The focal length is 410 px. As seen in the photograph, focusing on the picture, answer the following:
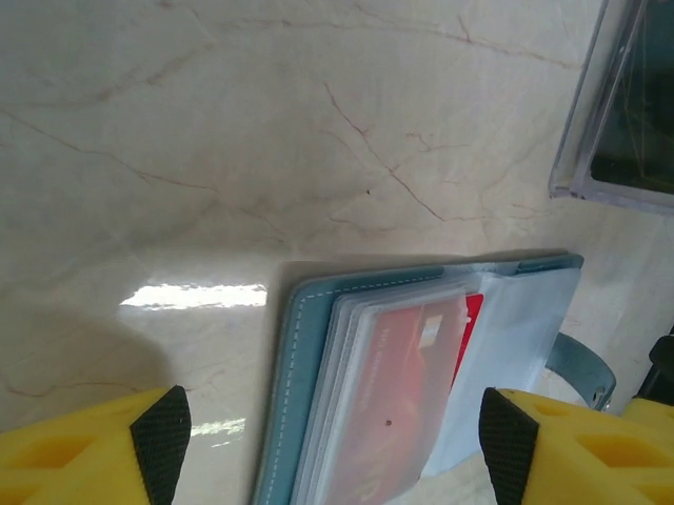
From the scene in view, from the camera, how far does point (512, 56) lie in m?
0.12

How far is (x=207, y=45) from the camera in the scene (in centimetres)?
7.4

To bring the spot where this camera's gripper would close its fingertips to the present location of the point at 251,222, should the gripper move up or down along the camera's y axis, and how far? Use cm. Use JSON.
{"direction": "up", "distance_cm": 4.2}

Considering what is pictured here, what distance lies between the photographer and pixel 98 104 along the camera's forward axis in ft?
0.22

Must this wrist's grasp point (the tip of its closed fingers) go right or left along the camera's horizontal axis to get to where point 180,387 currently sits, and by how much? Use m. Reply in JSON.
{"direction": "left", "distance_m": 0.033}

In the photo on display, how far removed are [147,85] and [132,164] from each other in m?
0.01

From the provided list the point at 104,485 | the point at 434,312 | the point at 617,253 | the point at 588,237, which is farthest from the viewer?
the point at 617,253

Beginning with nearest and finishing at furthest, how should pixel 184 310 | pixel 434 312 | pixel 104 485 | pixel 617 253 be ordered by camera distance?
pixel 104 485
pixel 184 310
pixel 434 312
pixel 617 253

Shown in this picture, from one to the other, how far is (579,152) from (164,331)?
0.16 meters

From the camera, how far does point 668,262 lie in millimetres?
293

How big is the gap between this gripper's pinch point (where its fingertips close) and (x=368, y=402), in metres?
0.04

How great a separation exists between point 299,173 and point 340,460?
0.300 ft

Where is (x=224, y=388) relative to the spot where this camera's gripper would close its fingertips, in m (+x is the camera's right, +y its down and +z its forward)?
(-0.028, 0.000, 0.014)

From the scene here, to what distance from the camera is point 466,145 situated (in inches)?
4.86

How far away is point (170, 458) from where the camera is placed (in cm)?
8.3

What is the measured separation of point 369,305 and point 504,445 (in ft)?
0.15

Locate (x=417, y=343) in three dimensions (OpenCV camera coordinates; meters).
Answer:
(0.027, 0.028, 0.128)

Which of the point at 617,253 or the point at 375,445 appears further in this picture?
the point at 617,253

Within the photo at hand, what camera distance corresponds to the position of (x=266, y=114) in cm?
8.5

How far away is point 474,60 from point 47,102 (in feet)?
0.33

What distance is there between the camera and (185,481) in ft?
0.37

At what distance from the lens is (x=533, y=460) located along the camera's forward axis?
0.07 metres

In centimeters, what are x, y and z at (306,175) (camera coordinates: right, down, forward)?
(-0.6, -1.8, 9.6)

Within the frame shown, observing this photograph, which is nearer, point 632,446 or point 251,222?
point 632,446

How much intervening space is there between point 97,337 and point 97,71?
0.05 metres

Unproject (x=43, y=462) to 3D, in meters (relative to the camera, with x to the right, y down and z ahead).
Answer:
(-0.048, 0.035, 0.068)
